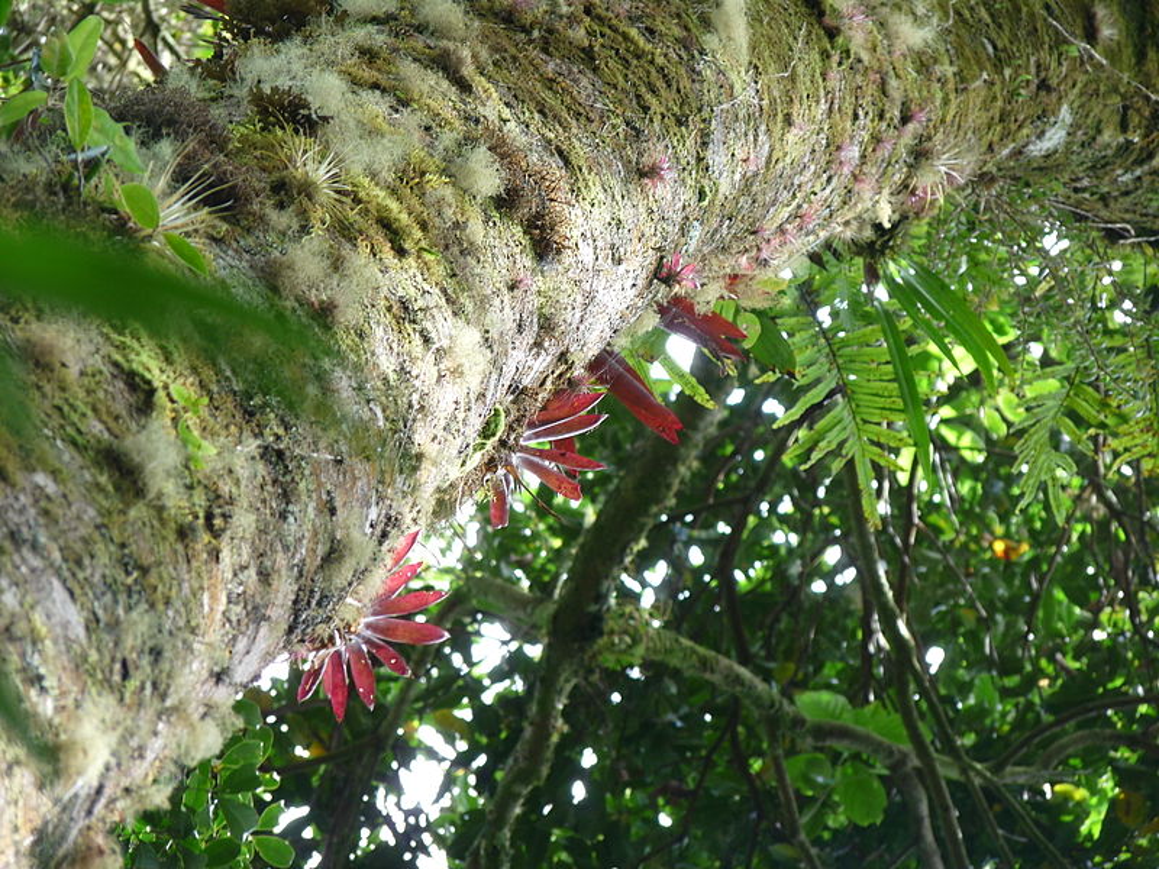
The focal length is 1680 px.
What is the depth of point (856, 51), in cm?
247.4
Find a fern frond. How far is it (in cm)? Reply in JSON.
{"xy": [843, 400], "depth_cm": 313.9}
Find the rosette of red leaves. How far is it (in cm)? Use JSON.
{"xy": [373, 637], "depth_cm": 249.8}
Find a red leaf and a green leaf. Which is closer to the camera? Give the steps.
Red leaf: at (635, 394), depth ≈ 259.6 cm
Green leaf: at (909, 391), depth ≈ 291.0 cm
Comparison: 259.6 < 291.0
Closer: red leaf
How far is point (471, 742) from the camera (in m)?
4.148
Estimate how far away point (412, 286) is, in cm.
170.6
